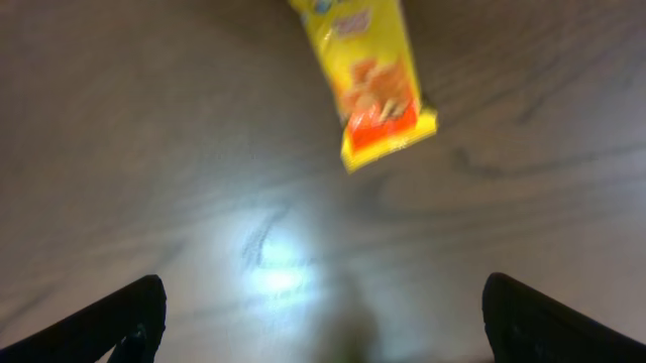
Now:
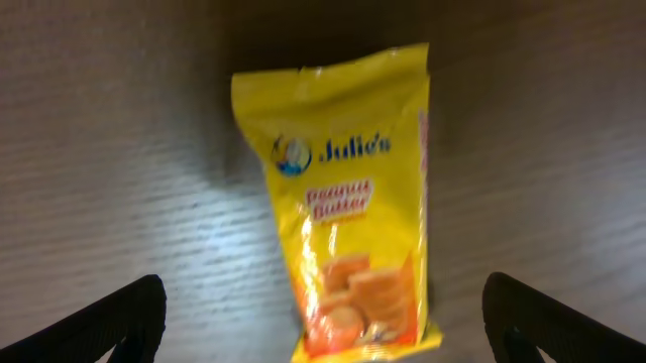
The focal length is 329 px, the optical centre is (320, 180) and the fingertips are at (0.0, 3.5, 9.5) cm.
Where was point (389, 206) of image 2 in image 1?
[381, 24]
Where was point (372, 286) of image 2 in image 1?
[381, 78]
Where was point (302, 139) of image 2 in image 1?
out of view
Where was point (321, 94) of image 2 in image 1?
out of view
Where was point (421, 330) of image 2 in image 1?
[417, 108]
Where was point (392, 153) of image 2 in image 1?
out of view
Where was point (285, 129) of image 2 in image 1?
out of view
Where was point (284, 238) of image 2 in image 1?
[324, 55]
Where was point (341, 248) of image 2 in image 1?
[358, 55]
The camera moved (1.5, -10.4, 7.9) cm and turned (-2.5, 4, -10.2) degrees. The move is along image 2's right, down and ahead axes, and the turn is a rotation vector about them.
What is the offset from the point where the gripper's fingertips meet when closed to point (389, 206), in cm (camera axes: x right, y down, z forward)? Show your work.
Match in image 1: (381, 24)
Lens distortion: small
With the camera's turn undone = (381, 24) rotated by (2.5, -4, 10.2) degrees = (387, 20)
Disparity in y = 20 − 206 = -186 px
Pixels from centre = 20 − 180 = -160 px
Depth = (focal length × move down − pixels from centre × move ahead) / disparity = (329 × (-10.4) − (-160) × 7.9) / (-186) = (-3421.6 − (-1264)) / (-186) = -2157.6 / (-186) = 11.6 cm
Right of the camera = (x − centre x) × depth / focal length = (389 − 320) × 11.6 / 329 = 2.4 cm
Down from the camera = (y − centre y) × depth / focal length = (206 − 180) × 11.6 / 329 = 0.9 cm
From the fingertips = (right, down, depth) − fingertips = (2.4, 0.9, 11.6) − (0.0, 3.5, 9.5) = (2.4, -2.6, 2.1) cm
Between the fingers? no
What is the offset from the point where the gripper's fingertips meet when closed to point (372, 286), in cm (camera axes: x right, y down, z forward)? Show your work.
Match in image 1: (381, 78)
Lens distortion: small
With the camera's turn undone = (381, 78) rotated by (2.5, -4, 10.2) degrees = (377, 74)
Disparity in y = 74 − 286 = -212 px
Pixels from centre = 74 − 180 = -106 px
Depth = (focal length × move down − pixels from centre × move ahead) / disparity = (329 × (-10.4) − (-106) × 7.9) / (-212) = (-3421.6 − (-837.4)) / (-212) = -2584.2 / (-212) = 12.2 cm
Right of the camera = (x − centre x) × depth / focal length = (372 − 320) × 12.2 / 329 = 1.9 cm
Down from the camera = (y − centre y) × depth / focal length = (286 − 180) × 12.2 / 329 = 3.9 cm
From the fingertips = (right, down, depth) − fingertips = (1.9, 3.9, 12.2) − (0.0, 3.5, 9.5) = (1.9, 0.4, 2.7) cm
Between the fingers? no
